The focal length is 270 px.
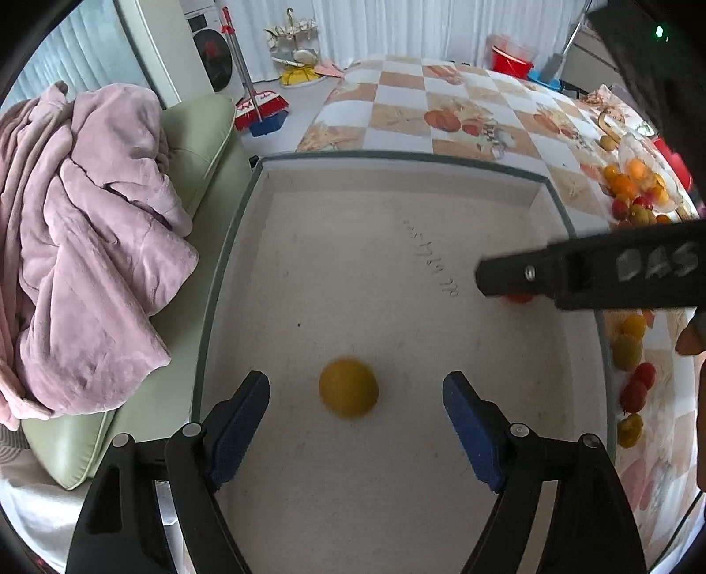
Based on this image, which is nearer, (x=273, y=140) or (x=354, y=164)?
(x=354, y=164)

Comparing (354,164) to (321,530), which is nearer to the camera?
(321,530)

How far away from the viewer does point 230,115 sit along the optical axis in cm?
50.2

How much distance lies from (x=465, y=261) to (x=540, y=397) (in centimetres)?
9.4

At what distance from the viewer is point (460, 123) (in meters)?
0.236

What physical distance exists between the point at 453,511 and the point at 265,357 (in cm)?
13.0

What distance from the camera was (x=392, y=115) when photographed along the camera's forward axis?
0.240 m

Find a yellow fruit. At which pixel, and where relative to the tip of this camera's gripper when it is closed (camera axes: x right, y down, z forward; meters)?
[349, 387], offset (-0.003, 0.003, -0.015)

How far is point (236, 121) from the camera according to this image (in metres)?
1.068

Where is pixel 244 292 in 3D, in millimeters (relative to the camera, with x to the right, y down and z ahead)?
(-65, -5, 149)

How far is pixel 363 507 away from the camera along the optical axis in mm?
106

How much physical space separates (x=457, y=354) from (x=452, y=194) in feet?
0.380

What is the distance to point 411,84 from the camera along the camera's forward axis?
0.280 m

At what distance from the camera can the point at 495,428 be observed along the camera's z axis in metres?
0.070

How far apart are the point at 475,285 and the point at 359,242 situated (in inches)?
2.94

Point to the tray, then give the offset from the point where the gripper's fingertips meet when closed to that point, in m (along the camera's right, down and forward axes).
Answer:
[396,158], offset (0.027, -0.127, 0.027)

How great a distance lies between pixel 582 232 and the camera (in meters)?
0.170

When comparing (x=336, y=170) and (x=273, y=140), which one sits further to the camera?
(x=273, y=140)

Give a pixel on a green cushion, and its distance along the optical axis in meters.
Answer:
(198, 133), 0.452 meters

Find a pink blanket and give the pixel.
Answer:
(83, 230)

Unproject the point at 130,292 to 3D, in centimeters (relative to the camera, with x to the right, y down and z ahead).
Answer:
(-31.3, -1.4, 28.3)
